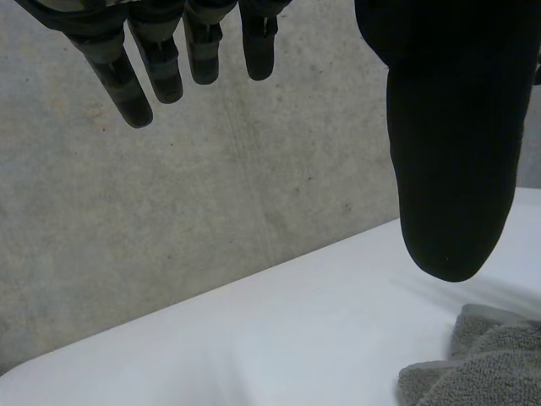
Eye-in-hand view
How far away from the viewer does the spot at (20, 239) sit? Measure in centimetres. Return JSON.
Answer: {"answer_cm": 59.8}
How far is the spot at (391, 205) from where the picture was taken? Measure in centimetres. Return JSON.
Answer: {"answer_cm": 84.7}
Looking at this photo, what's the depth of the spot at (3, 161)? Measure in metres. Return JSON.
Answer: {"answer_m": 0.575}
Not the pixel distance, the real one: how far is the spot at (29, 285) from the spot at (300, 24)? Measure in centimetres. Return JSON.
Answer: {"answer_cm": 75.1}
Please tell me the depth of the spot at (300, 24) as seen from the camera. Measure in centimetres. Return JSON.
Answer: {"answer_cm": 71.0}
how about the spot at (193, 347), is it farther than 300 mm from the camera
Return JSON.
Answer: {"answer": true}
